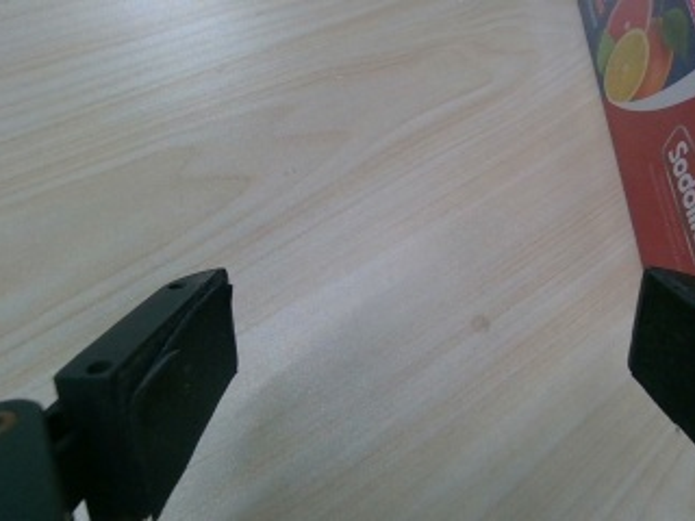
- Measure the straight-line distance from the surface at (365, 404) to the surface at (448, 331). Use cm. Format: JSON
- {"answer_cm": 3}
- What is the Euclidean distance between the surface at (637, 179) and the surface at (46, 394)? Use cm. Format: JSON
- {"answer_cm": 20}
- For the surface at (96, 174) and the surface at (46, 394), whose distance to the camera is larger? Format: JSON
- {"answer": "surface at (96, 174)"}
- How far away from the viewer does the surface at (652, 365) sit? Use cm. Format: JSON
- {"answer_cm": 8}
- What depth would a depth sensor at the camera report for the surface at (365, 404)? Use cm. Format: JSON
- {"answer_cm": 14}
